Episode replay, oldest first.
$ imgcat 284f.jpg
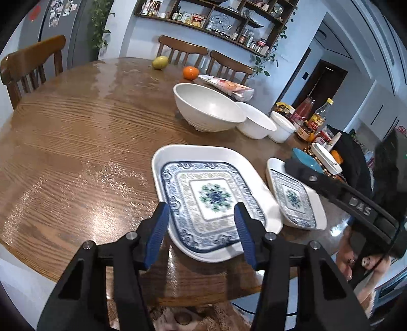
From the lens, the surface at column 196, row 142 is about 249 mm away.
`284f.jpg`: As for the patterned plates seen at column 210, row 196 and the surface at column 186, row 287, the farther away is the patterned plates seen at column 210, row 196.
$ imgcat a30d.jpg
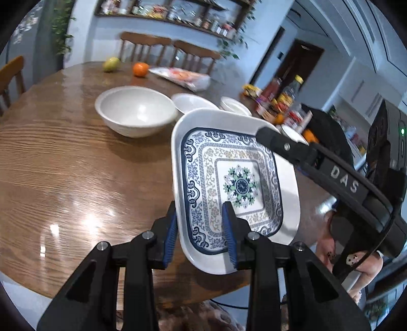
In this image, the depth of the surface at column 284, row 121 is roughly 553 mm.
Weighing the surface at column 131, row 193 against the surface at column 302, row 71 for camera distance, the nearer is the surface at column 131, row 193.
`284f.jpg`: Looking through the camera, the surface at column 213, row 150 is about 223 mm away.
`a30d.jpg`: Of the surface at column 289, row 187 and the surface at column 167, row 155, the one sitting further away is the surface at column 167, row 155.
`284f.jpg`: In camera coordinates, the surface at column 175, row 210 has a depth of 149 mm.
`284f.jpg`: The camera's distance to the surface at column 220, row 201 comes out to 179 mm.
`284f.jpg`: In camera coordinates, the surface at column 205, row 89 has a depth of 299 mm.
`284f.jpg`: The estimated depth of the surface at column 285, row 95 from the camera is 2891 mm.
